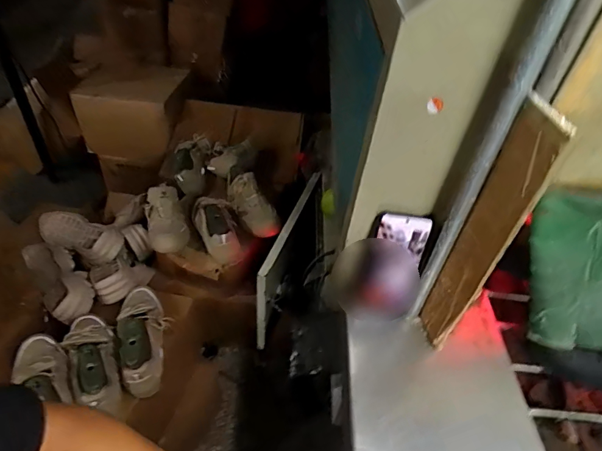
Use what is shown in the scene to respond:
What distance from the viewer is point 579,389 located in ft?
2.648

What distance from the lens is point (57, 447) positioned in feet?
1.172

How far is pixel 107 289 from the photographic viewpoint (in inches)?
39.23

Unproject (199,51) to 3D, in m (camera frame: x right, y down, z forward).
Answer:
(-0.394, -0.675, 1.603)

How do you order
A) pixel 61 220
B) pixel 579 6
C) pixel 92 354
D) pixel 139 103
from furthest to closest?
pixel 139 103 > pixel 61 220 > pixel 92 354 > pixel 579 6

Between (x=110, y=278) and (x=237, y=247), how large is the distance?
1.029 ft

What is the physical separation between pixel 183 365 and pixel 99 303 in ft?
0.829

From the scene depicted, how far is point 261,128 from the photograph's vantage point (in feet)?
4.918

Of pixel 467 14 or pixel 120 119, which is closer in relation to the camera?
pixel 467 14

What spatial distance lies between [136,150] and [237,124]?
0.377 meters

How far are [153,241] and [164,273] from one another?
21.7cm

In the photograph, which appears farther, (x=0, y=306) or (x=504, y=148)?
(x=0, y=306)

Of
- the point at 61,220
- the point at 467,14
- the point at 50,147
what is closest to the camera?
the point at 467,14

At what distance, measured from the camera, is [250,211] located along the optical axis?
1118mm

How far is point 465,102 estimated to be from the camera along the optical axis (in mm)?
463

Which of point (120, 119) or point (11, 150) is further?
point (11, 150)

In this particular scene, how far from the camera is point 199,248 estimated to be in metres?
1.071

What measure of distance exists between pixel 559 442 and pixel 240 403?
0.808m

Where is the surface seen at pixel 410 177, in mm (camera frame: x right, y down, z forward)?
(141, -62, 531)

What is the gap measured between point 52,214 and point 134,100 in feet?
1.526

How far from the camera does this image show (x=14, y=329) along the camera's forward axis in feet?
2.841

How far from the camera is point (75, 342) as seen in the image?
2.689 ft

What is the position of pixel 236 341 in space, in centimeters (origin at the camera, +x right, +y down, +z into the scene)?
(-19.9, 35.9, 127.7)
